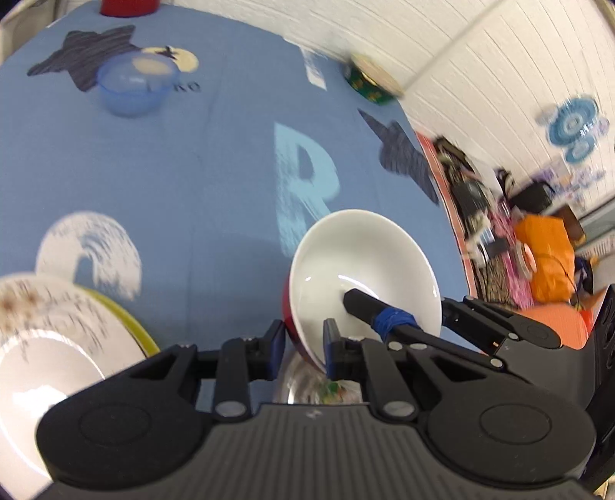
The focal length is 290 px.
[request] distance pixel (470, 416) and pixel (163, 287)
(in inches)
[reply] roughly 8.9 in
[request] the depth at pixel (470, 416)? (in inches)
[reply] roughly 2.0 in
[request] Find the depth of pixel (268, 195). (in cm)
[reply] roughly 30.8 cm
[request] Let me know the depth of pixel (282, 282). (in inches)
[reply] roughly 10.8 in
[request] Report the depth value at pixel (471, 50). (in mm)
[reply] roughly 554 mm
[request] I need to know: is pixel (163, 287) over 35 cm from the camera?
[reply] no
